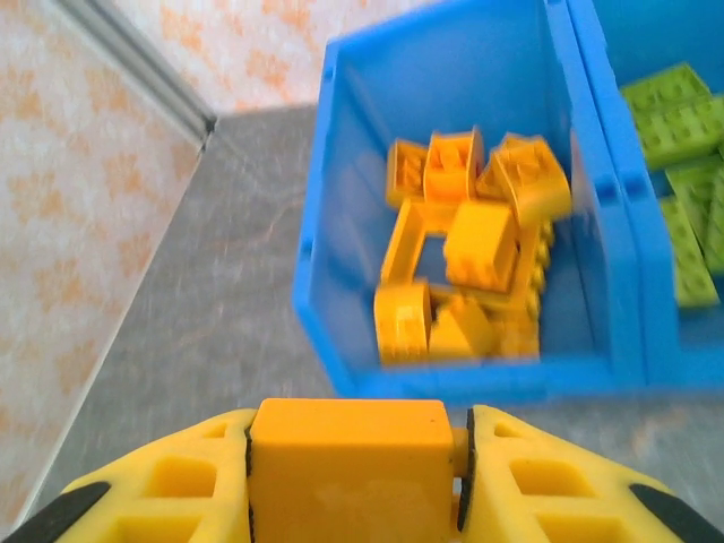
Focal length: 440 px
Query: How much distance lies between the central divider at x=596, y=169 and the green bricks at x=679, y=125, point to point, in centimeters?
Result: approx 13.9 cm
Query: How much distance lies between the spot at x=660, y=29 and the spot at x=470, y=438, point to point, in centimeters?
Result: approx 31.6 cm
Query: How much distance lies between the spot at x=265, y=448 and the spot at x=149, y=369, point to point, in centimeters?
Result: approx 37.6 cm
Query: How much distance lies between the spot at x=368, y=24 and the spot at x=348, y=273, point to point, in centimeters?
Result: approx 25.5 cm
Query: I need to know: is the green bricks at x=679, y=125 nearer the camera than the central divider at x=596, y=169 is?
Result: No
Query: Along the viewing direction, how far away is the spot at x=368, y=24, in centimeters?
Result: Around 39.1 cm.
